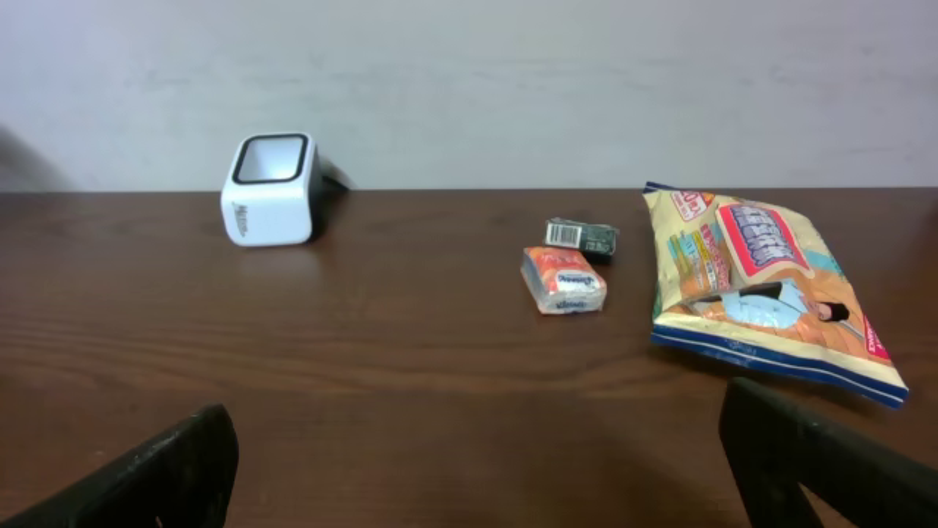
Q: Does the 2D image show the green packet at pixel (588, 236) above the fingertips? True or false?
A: True
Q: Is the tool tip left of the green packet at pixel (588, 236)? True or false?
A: True
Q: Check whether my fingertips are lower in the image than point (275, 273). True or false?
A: True
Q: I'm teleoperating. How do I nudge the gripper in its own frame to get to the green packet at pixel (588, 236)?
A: Right: 11.2 cm, down: 9.1 cm and forward: 34.0 cm
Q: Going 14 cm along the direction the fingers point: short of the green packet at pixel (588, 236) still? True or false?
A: True
